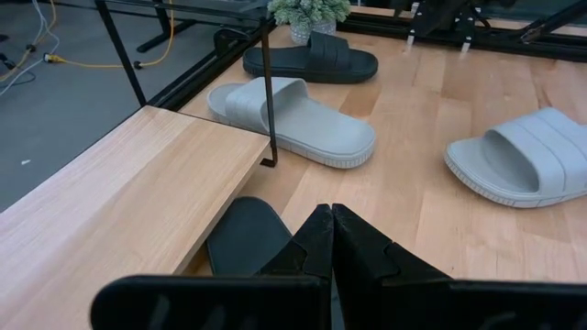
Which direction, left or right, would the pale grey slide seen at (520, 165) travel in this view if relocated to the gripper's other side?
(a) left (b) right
(a) left
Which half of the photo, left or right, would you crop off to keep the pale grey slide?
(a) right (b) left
(b) left
